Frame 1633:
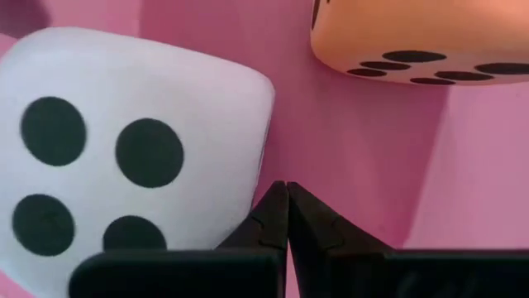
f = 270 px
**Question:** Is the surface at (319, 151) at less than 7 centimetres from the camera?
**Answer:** No.

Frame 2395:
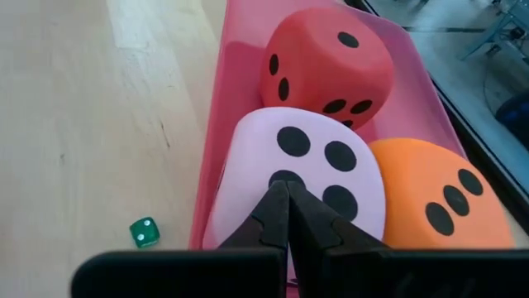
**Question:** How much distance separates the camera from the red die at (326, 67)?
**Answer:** Around 16.3 centimetres.

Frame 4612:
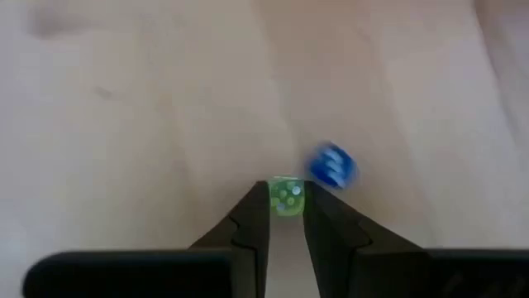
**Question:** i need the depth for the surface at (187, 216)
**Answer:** Around 11.2 centimetres.

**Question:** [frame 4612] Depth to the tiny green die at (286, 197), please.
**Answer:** Around 10.4 centimetres.

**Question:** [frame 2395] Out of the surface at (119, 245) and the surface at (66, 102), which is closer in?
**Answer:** The surface at (119, 245).

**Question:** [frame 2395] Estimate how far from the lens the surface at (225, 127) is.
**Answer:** Around 22.0 centimetres.

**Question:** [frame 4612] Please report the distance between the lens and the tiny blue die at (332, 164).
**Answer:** Around 10.8 centimetres.

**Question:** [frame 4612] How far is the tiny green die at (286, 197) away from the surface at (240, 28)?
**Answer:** Around 7.4 centimetres.

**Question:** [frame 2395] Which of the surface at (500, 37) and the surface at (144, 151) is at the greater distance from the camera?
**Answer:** The surface at (500, 37).

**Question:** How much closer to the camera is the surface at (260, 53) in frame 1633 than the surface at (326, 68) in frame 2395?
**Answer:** 2.5 centimetres.

